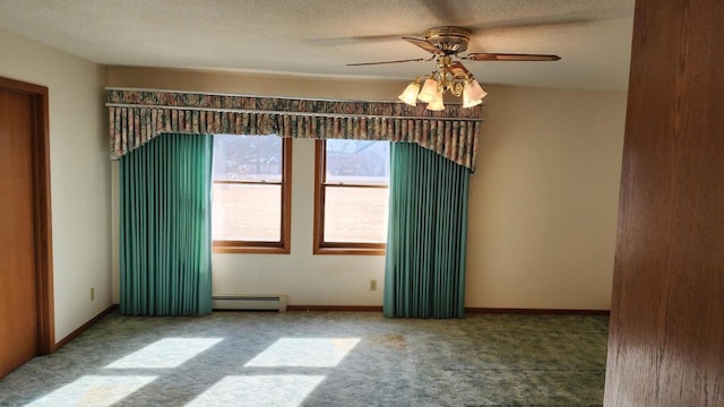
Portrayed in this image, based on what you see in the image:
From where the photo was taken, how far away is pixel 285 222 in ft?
15.5

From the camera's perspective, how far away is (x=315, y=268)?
15.7 feet

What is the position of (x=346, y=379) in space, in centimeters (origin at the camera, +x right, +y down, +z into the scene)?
(-11, 125, 340)

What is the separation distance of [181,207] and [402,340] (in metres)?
2.38

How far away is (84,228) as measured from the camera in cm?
406

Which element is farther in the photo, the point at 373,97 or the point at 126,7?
the point at 373,97

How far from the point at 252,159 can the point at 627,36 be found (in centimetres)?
333

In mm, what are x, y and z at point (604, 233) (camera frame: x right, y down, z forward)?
(2486, 307, 4902)

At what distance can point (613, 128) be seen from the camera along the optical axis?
4.79 meters

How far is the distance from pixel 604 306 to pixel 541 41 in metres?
3.25

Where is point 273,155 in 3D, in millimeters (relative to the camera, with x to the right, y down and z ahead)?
(-879, -476, 4734)

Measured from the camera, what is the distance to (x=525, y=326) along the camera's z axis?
15.0ft

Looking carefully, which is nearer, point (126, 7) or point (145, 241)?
point (126, 7)

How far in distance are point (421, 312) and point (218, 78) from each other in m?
2.97

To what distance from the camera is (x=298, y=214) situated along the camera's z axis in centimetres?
471

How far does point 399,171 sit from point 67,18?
113 inches

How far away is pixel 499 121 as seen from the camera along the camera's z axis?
471cm

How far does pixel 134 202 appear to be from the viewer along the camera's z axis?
445 centimetres

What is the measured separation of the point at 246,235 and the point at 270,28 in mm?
2536

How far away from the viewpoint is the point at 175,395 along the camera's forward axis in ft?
10.2

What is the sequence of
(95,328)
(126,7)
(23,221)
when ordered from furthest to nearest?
(95,328) → (23,221) → (126,7)

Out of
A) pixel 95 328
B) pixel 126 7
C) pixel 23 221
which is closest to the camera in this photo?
pixel 126 7
